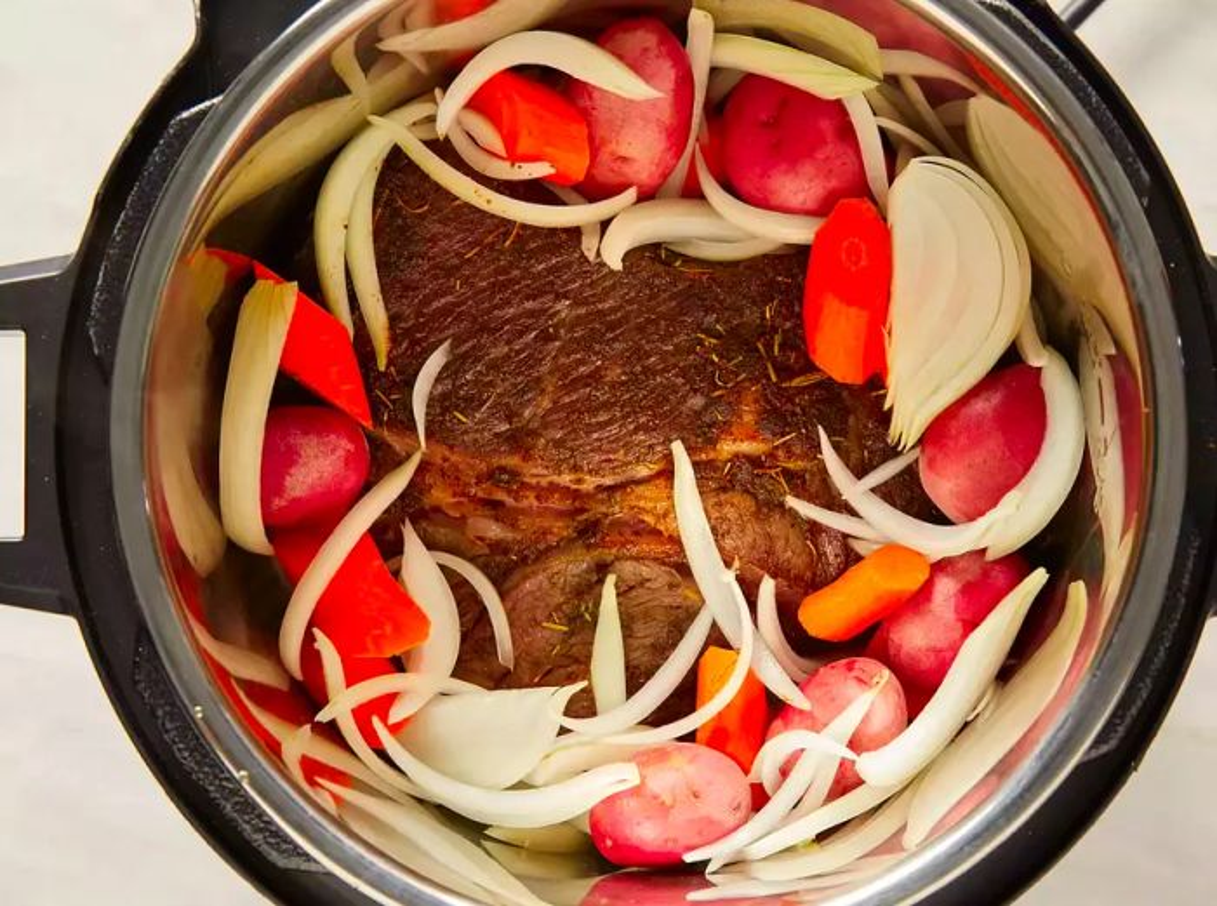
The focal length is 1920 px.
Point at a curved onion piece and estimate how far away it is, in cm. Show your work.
Position in the image: (950, 289)
Opposite edges: (915, 442), (960, 164)
Size in the image = sqrt((960 - 915)**2 + (442 - 164)**2) = 282 px
Physical size ~ 6.5 cm
Distance from the camera = focal length * physical size / size in the image = 1920 * 6.5 / 282 = 44.3 cm
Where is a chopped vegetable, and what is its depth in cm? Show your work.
Position in the image: (849, 293)
Opposite edges: (844, 383), (854, 199)
Size in the image = sqrt((854 - 844)**2 + (383 - 199)**2) = 184 px
Physical size ~ 4.3 cm
Distance from the camera = focal length * physical size / size in the image = 1920 * 4.3 / 184 = 44.9 cm
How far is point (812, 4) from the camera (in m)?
0.427
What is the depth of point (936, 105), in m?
0.437
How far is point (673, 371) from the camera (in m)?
0.456
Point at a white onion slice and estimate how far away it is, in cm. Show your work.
Position in the image: (251, 409)
Opposite edges: (237, 541), (265, 280)
Size in the image = sqrt((265 - 237)**2 + (541 - 280)**2) = 262 px
Physical size ~ 5.9 cm
Distance from the camera = focal length * physical size / size in the image = 1920 * 5.9 / 262 = 43.2 cm
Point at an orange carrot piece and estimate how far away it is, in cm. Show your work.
Position in the image: (864, 593)
Opposite edges: (804, 628), (924, 557)
Size in the image = sqrt((924 - 804)**2 + (628 - 557)**2) = 139 px
Physical size ~ 3.3 cm
Distance from the camera = focal length * physical size / size in the image = 1920 * 3.3 / 139 = 45.6 cm
